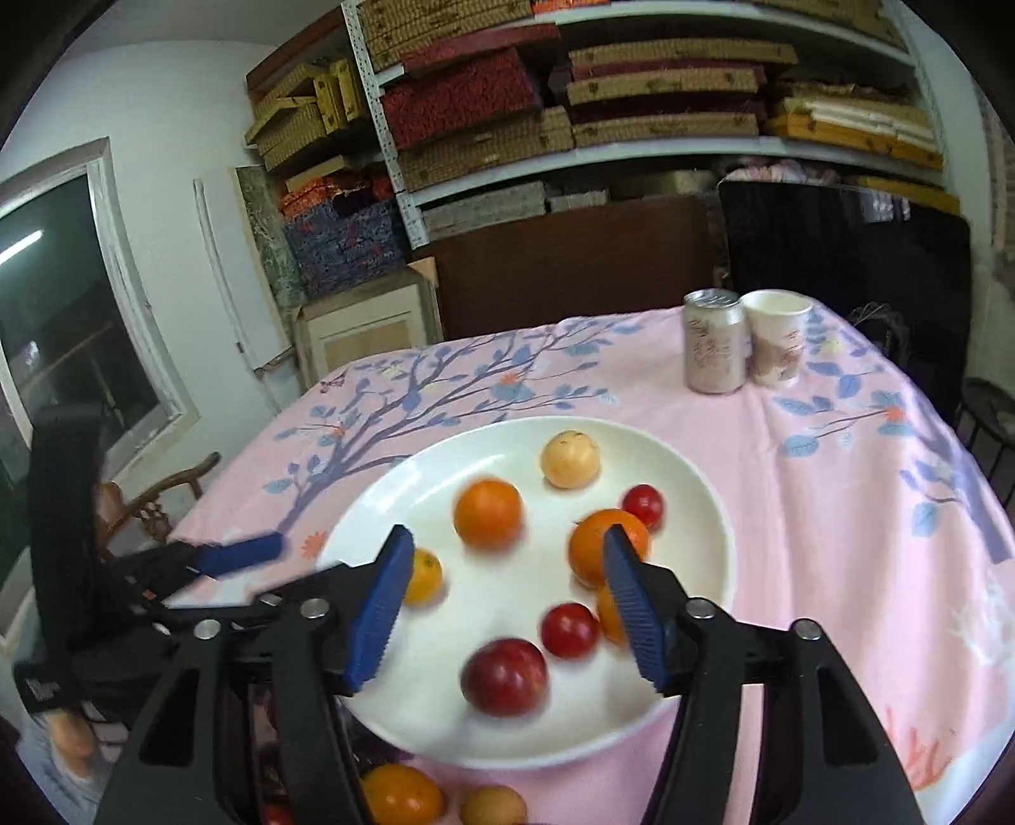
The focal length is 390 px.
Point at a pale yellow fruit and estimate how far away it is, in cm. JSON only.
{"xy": [569, 459], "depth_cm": 27.1}
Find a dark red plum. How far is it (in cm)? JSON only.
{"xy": [504, 676], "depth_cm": 14.2}
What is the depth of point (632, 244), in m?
0.94
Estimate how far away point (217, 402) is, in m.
1.09
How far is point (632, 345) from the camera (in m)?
0.46
